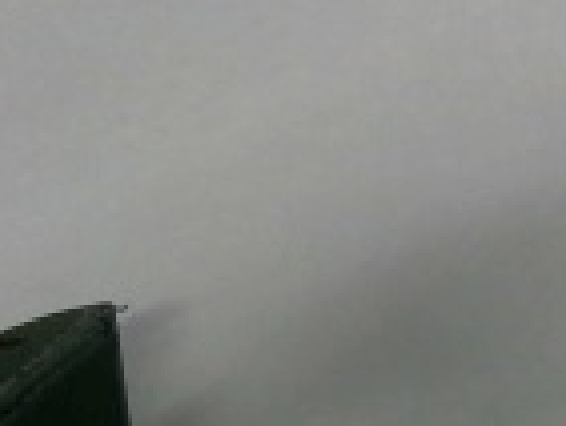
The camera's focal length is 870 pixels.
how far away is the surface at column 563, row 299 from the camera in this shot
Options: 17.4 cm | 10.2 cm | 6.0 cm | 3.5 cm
10.2 cm
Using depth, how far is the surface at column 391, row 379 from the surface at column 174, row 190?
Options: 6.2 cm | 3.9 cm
3.9 cm
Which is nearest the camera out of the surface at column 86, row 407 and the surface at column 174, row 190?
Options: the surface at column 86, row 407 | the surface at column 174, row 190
the surface at column 86, row 407
